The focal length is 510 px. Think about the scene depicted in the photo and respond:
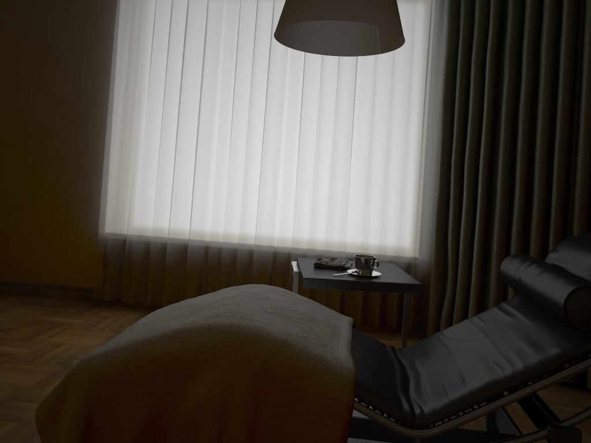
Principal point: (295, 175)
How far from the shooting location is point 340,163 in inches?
125

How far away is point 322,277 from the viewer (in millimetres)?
2109

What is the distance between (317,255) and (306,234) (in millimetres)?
149

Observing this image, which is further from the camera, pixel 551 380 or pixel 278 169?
pixel 278 169

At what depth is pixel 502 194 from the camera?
2683mm

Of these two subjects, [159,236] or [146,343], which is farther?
[159,236]

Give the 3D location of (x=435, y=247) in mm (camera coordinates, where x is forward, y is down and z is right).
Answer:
(3025, 428, 831)

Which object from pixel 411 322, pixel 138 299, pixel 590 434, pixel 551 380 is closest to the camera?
pixel 551 380

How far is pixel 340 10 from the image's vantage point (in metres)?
1.56

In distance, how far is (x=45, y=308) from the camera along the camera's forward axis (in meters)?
3.20

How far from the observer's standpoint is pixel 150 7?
10.9ft

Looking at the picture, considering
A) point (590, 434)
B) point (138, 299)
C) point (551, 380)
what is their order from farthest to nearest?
point (138, 299), point (590, 434), point (551, 380)

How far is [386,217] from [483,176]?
25.2 inches

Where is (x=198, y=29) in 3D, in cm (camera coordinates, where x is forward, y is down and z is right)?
(330, -95, -63)

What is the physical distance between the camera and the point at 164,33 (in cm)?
334

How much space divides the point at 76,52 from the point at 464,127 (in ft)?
8.48

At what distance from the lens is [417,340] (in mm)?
3049

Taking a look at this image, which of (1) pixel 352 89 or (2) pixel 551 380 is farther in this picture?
(1) pixel 352 89

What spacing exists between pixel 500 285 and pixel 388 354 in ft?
3.87

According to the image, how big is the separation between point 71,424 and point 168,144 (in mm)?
2135

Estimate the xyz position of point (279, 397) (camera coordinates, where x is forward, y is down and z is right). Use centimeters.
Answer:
(135, 59, -4)

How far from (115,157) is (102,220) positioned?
16.5 inches

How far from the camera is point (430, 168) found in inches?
123
